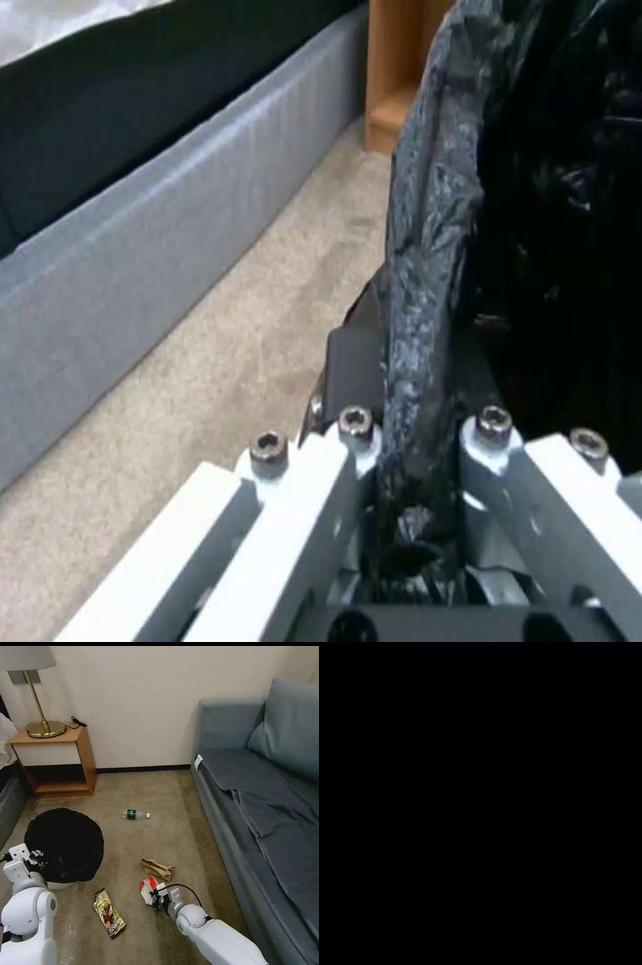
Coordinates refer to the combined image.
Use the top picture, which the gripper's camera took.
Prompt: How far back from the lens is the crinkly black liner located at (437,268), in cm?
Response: 10.4

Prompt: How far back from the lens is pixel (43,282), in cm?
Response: 50.1

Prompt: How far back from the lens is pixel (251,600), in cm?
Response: 6.2

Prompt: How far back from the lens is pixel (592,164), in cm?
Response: 16.5

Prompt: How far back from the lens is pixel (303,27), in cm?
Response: 82.9

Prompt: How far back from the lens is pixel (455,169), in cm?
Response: 10.9

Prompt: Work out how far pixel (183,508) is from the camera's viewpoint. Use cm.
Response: 7.8

